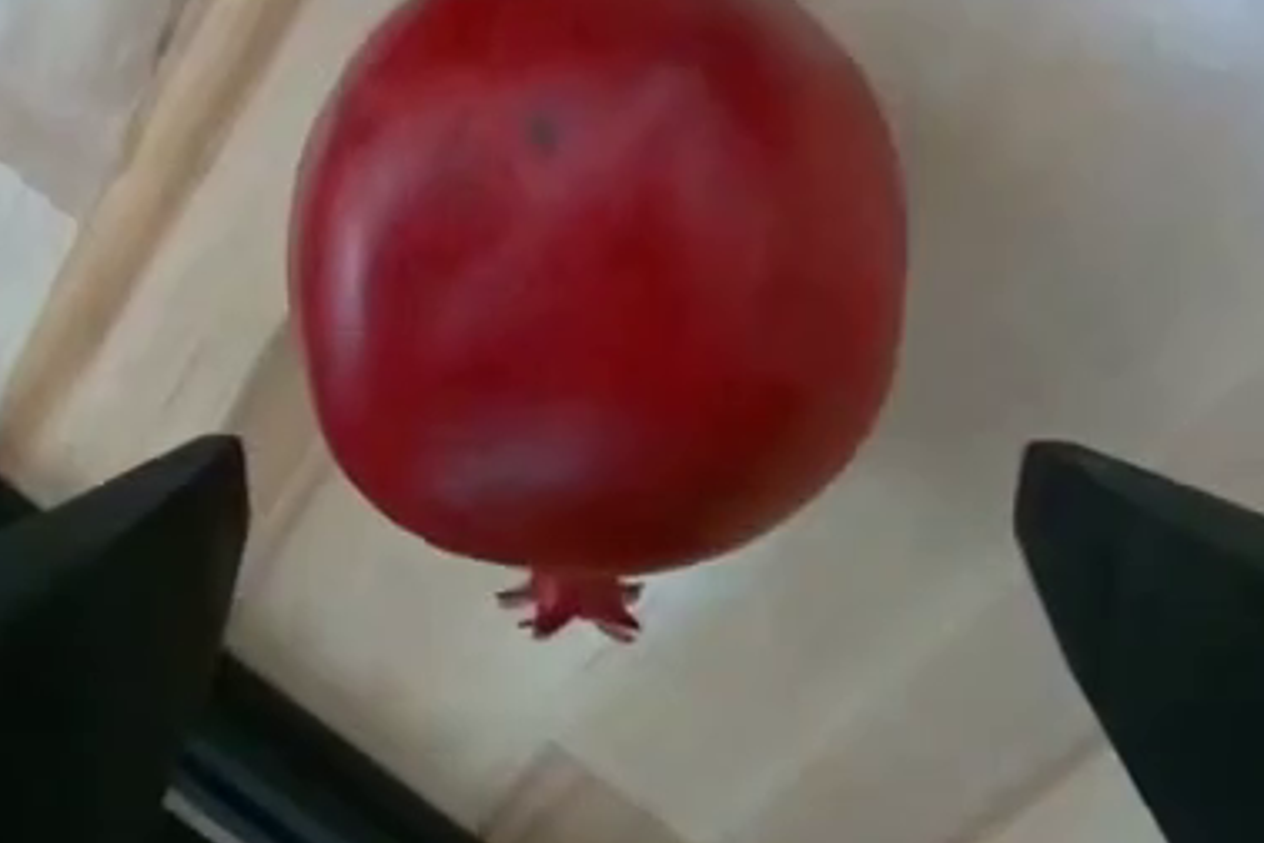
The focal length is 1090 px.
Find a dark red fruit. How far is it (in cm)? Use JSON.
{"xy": [593, 269], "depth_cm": 10.7}
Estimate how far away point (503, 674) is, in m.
0.211
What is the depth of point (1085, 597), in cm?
9.6
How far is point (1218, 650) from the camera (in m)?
0.080
